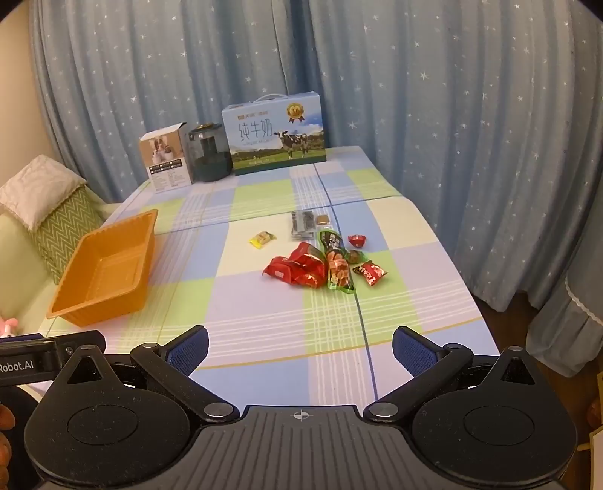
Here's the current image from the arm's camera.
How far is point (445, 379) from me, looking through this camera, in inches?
2.6 inches.
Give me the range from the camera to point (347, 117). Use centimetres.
88.3 centimetres.
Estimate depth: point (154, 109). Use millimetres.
987 millimetres.
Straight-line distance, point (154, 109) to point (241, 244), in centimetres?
94.5 centimetres.
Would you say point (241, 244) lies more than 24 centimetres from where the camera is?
Yep.
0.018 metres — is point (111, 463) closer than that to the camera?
Nope.
